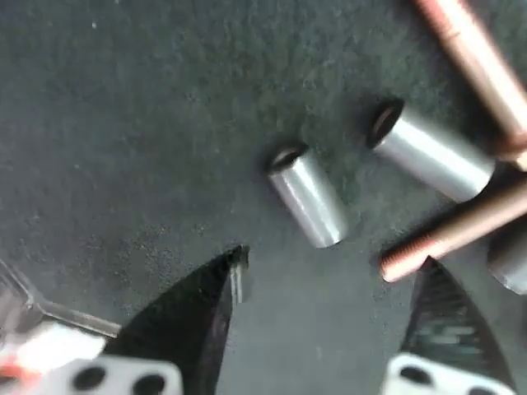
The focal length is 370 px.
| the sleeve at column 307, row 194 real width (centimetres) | 2 |
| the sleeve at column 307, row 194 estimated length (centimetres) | 4 |
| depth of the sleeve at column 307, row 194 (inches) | 5 |
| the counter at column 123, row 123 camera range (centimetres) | 14 |
